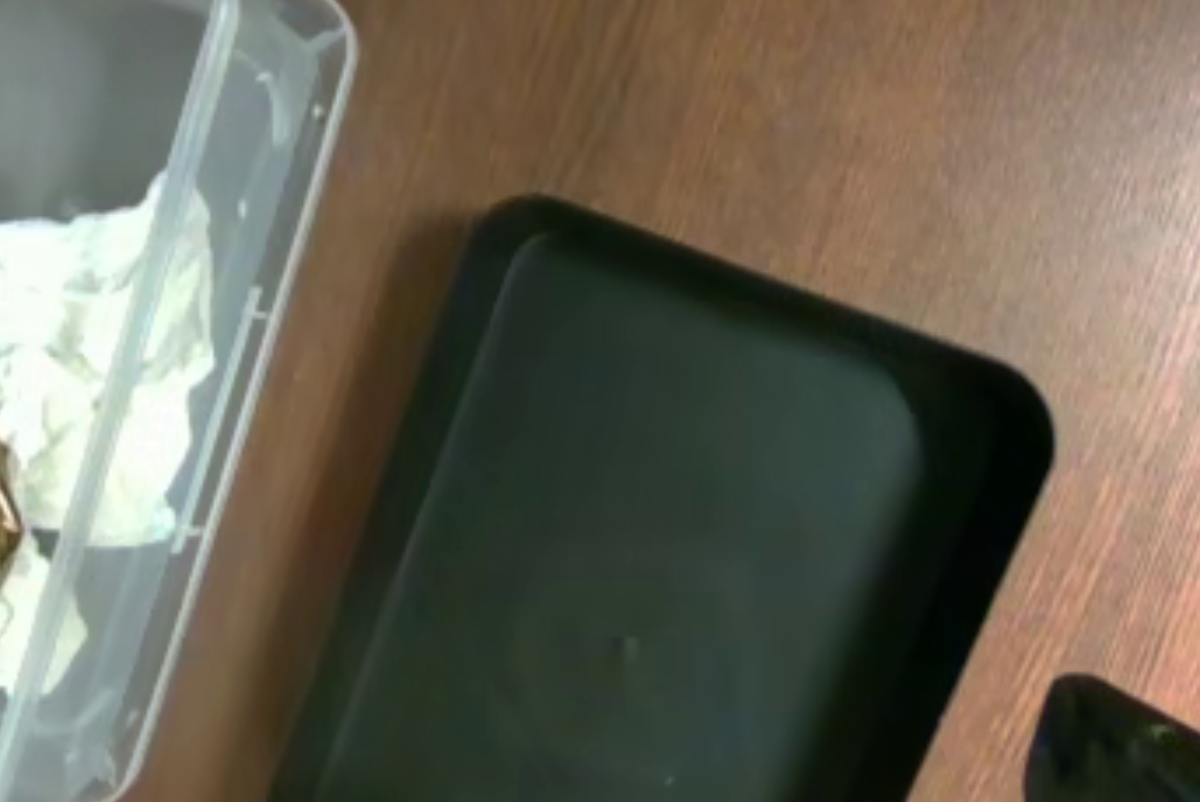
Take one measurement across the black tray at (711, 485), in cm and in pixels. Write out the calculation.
True size: about 19.9 cm
Edge pixels: (362, 552), (920, 758)
Apparent size = sqrt((920 - 362)^2 + (758 - 552)^2) = 595 px
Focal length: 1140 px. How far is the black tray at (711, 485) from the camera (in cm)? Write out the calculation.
Depth = focal length * true size / apparent size = 1140 * 19.9 / 595 = 38.1 cm
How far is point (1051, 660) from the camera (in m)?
0.366
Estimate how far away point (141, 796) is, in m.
0.438
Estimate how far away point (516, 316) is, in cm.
39.7
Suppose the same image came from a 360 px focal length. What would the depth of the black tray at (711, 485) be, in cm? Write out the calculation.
Depth = focal length * true size / apparent size = 360 * 19.9 / 595 = 12.0 cm
